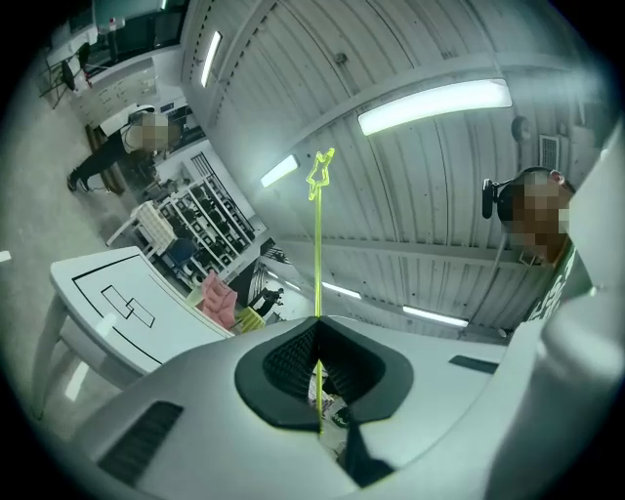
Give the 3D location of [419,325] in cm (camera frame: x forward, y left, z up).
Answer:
(316.8, -278.5, -209.4)

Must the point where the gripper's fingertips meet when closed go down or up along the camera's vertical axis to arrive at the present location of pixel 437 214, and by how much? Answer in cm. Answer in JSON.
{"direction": "up", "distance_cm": 44.2}

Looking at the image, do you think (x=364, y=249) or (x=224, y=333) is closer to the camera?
(x=224, y=333)

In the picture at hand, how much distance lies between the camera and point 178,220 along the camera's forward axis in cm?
237.2

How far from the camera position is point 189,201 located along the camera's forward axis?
8.256 ft

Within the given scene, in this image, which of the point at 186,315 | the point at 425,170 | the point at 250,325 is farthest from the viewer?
the point at 250,325

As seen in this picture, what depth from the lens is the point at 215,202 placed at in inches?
116.75

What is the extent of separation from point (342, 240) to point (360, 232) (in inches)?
18.68

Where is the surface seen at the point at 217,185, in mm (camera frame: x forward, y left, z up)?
(2888, 2234, 1430)

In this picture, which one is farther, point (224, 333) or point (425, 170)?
point (425, 170)

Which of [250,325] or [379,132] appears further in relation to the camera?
[250,325]

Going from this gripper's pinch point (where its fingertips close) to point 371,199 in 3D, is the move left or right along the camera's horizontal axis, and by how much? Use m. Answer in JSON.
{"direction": "right", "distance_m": 0.776}

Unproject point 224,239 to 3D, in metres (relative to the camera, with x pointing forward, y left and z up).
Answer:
(3.057, 2.060, 0.169)

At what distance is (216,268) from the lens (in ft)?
9.817

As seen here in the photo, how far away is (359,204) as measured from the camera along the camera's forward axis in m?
2.082

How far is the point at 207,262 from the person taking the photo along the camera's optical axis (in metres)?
2.846

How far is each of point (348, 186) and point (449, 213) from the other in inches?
53.15

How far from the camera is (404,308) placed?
7.899 feet

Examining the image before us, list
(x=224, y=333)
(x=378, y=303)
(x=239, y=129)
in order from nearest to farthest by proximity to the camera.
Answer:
(x=224, y=333) → (x=239, y=129) → (x=378, y=303)

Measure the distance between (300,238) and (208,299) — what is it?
250.7 centimetres

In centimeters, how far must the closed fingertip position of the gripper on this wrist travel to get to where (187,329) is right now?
66.7

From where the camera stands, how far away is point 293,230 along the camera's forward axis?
3907 mm

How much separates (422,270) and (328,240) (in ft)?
6.107

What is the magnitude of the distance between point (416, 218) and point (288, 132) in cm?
218.8

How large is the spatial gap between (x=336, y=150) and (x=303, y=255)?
3.260 meters

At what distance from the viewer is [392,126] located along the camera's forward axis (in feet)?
2.923

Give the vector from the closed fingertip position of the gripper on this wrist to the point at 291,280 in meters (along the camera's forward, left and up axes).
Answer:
(5.696, 0.936, -1.300)
